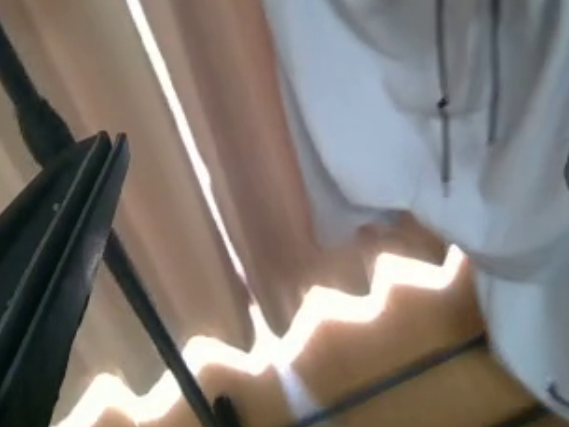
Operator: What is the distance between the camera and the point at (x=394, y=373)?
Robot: Approximately 1.107 m.
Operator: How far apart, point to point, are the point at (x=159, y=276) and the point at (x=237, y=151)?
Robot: Approximately 0.253 m.
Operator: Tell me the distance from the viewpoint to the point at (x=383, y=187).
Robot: Approximately 0.562 m.
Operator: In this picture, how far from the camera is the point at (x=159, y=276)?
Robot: Approximately 0.916 m.
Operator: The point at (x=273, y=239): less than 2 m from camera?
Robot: Yep.
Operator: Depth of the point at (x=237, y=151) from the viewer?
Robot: Approximately 0.780 m.
